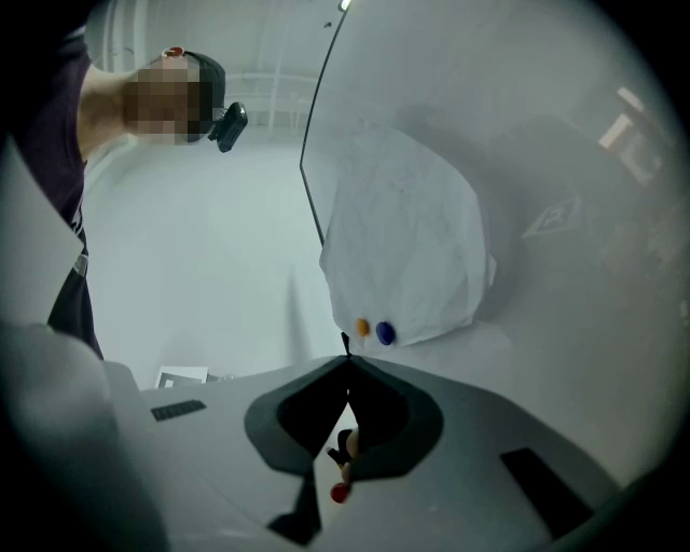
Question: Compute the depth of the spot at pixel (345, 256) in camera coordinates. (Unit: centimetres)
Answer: 25.1 cm.

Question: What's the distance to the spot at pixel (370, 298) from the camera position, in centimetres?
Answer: 21.2 cm.

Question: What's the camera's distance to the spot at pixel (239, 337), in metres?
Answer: 0.514 m.

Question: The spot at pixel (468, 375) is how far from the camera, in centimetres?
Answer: 9.8 cm.

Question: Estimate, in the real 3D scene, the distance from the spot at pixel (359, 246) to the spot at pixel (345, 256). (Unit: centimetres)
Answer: 5.0 cm.

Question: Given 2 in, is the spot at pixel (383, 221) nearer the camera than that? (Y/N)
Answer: N.

